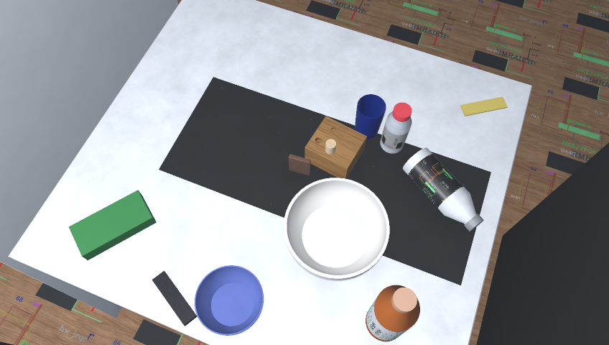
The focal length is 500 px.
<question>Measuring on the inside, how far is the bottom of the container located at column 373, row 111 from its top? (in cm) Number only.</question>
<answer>6.7</answer>
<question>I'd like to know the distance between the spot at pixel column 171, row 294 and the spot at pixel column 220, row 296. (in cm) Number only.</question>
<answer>7.8</answer>
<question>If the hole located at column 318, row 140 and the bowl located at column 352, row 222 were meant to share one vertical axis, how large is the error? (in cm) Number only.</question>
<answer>15.9</answer>
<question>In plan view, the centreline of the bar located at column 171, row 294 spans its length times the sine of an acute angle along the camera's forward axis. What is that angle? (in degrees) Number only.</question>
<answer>50</answer>
